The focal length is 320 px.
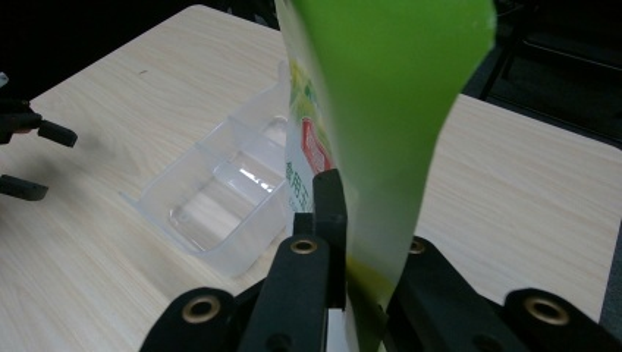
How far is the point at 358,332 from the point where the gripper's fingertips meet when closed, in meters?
0.047

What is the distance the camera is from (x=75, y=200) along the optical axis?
40.3cm

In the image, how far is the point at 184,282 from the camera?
330mm

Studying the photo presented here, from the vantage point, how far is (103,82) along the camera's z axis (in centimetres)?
54.2

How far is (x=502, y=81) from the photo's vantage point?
4.290 feet

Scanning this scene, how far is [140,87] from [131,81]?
0.029m

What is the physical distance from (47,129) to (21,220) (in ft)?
0.384

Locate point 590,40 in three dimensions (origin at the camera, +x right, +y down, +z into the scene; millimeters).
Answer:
(710, -344, 804)

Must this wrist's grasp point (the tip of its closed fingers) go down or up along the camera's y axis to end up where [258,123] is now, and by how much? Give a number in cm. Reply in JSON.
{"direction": "up", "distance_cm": 7.7}

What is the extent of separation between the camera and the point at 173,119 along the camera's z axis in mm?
475

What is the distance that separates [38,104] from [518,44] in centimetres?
112.2

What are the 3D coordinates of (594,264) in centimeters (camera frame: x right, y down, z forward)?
(27.4, 8.6, 30.6)

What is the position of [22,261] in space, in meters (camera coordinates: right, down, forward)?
(-0.326, 0.098, 0.359)

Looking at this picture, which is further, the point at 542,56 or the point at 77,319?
the point at 542,56

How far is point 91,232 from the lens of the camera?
0.374m

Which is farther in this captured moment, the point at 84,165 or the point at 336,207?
the point at 84,165

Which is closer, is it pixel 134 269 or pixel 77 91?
pixel 134 269

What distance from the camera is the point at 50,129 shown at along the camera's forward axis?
0.398m

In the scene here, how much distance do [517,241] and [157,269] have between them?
37.8 cm

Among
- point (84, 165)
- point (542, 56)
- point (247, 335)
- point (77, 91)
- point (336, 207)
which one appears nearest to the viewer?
point (247, 335)

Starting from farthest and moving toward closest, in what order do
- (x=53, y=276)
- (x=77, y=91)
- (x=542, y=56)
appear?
(x=542, y=56), (x=77, y=91), (x=53, y=276)

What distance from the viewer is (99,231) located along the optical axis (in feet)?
1.230

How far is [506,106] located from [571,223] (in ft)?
3.475

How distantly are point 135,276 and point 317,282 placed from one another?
0.345 metres

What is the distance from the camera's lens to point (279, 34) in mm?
582

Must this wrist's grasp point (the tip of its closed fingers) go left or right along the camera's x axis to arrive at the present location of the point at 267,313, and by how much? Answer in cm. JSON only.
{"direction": "left", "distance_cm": 1.6}

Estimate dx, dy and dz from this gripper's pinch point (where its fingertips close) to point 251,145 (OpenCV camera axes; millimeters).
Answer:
(-82, -43, 283)
